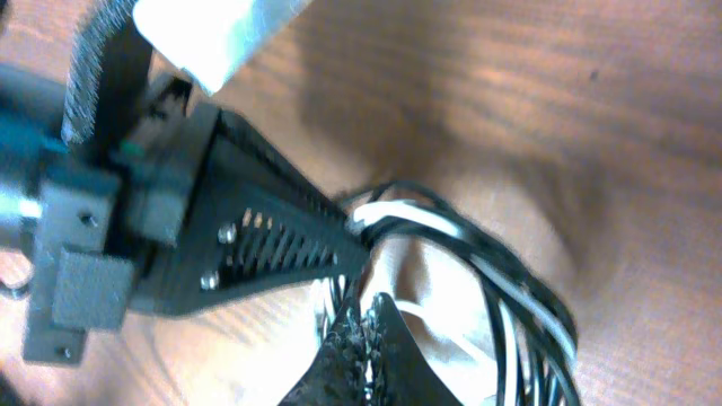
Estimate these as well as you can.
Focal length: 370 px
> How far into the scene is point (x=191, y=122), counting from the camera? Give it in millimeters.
123 mm
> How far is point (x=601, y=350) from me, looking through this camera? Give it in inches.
6.7 in
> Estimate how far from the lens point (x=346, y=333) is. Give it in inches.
3.2 in
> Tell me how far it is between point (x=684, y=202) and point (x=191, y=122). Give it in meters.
0.209 m
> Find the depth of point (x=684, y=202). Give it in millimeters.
163 mm
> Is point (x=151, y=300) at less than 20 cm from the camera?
Yep
